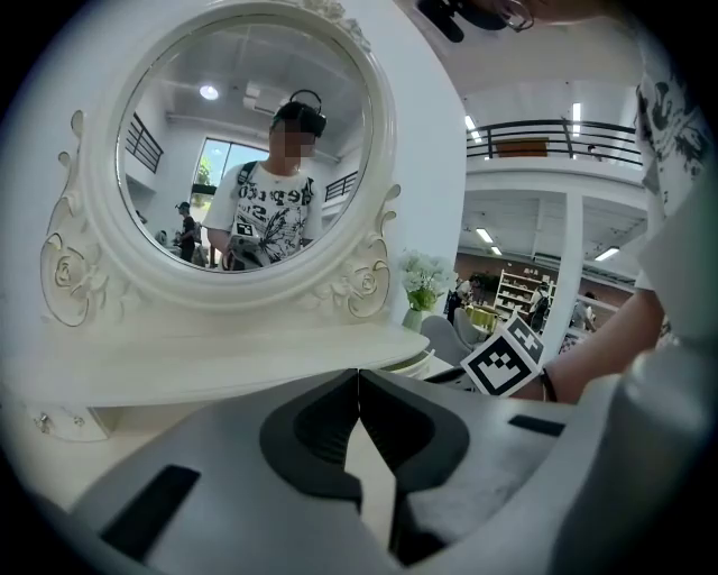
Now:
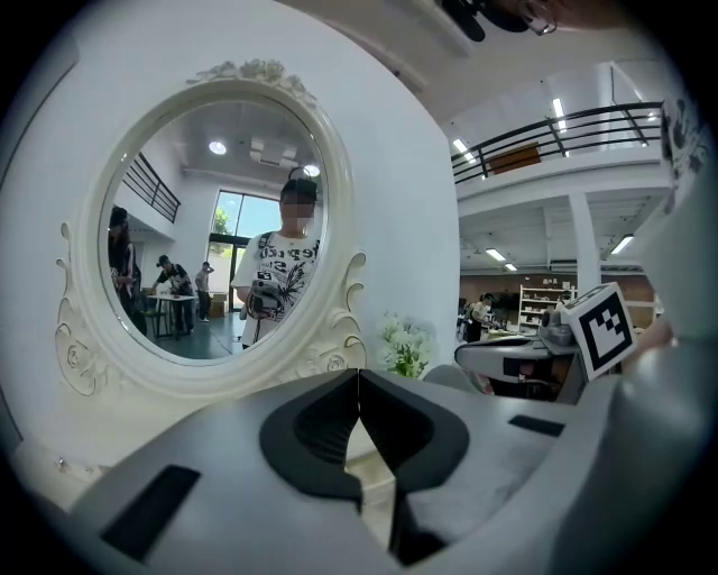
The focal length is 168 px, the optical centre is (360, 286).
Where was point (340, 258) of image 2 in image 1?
[380, 183]
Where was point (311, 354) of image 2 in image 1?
[347, 269]
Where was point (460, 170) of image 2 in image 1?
[469, 145]
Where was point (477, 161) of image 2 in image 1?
[483, 141]
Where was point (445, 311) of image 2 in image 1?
hidden
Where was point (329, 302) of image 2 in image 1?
[368, 223]
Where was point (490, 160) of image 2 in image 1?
[498, 142]
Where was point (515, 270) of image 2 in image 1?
[500, 254]
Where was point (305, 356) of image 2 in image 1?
[341, 271]
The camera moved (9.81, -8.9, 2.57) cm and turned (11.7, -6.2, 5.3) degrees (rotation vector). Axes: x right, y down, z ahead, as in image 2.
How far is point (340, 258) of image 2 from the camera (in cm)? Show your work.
Match in image 1: (380, 183)
Lens distortion: too large to triangulate
Depth ≈ 31.3 cm
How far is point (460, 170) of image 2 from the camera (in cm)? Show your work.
Match in image 1: (469, 145)
Lens distortion: too large to triangulate
Depth ≈ 252.0 cm
